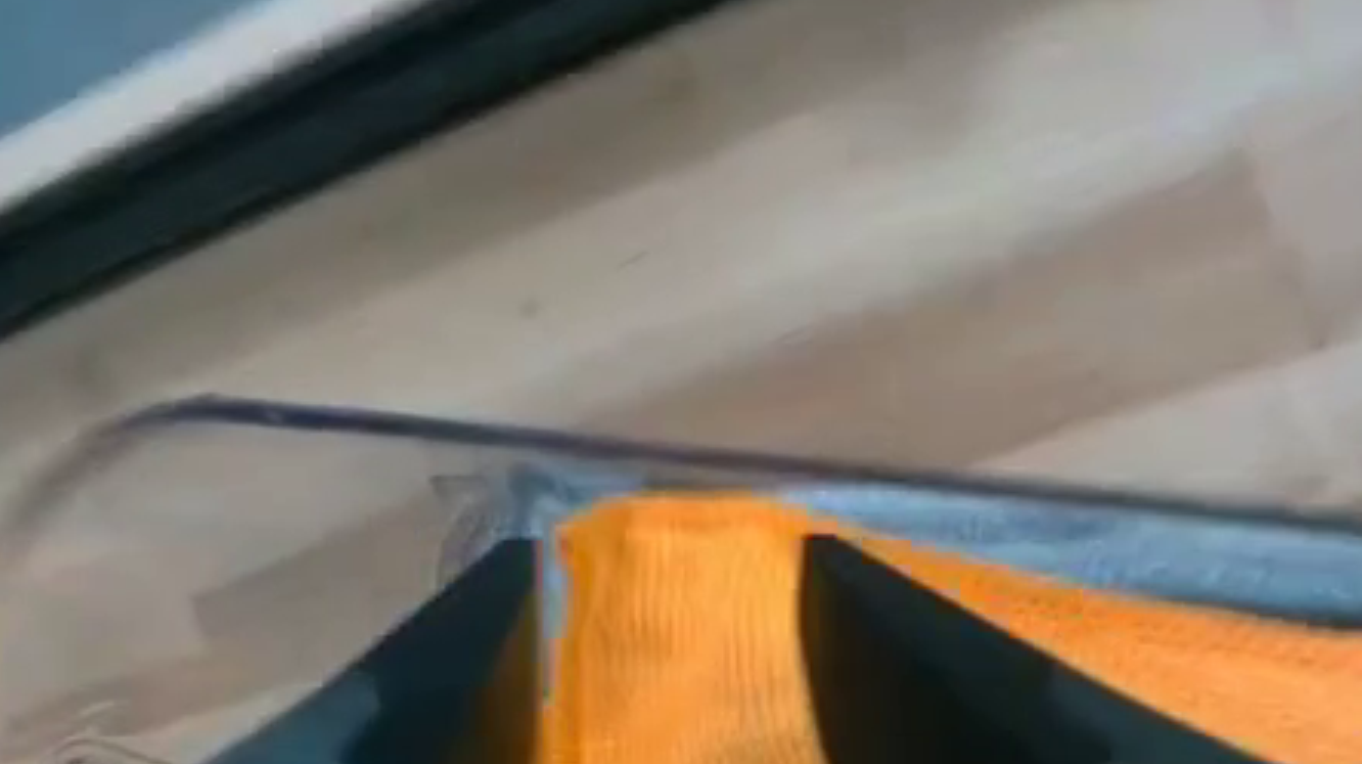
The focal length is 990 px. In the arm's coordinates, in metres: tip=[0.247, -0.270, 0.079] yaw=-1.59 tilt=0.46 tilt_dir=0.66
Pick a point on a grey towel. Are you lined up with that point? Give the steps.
Grey towel: at (1335, 581)
Where the gripper would land: (751, 519)
Gap right in the image ≈ 0.094 m
Gap up in the image ≈ -0.010 m
Image right, in the arm's axes = (cos(yaw), sin(yaw)) = (cos(-1.59), sin(-1.59)) = (-0.019, -1.000)
Image up, in the arm's axes = (-sin(yaw), cos(yaw)) = (1.000, -0.019)
Move = gap right × image right + gap up × image up = 0.094 × (-0.019, -1.000) + (-0.010) × (1.000, -0.019) = (-0.012, -0.094) m
New position = tip + move = (0.247, -0.270) + (-0.012, -0.094) = (0.235, -0.364) m
Length of the move = √((-0.012)² + (-0.094)²) = 0.095 m
Lined up (within 0.02 m)? 0.095 ≥ 0.02, so no
